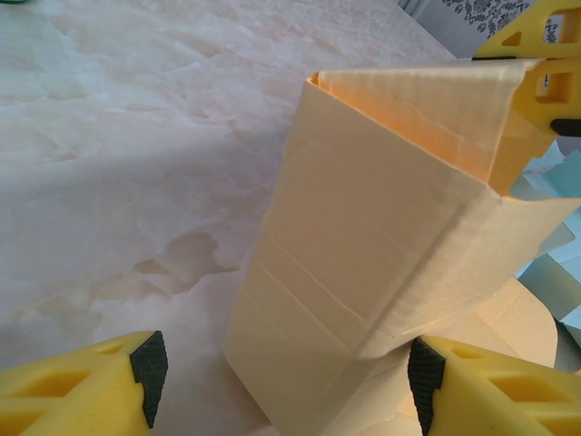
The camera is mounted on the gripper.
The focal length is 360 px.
Which is farther out, the surface at (378,341) or the surface at (134,97)? Reply in plain English. Answer: The surface at (134,97).
What is the depth value of the surface at (48,245)? Reply in plain English. Answer: 141 mm.
what depth is the surface at (174,170) at
Reply in plain English. Answer: Somewhere near 192 mm.
how far is it the surface at (174,170) to the surface at (260,334)
Reply in plain English. Answer: approx 115 mm
Please report the distance between the lens and the surface at (368,309). Reply in plain English. Answer: Roughly 79 mm from the viewpoint.
Please verify whether the lens is less than 300 mm from the surface at (231,146). Answer: Yes
What's the range from the camera to the surface at (260,334)? Reply in plain English. Answer: Around 110 mm.
What's the straight distance from the surface at (231,146) over to the surface at (378,341)? Reply in plain English. Answer: The distance is about 168 mm.
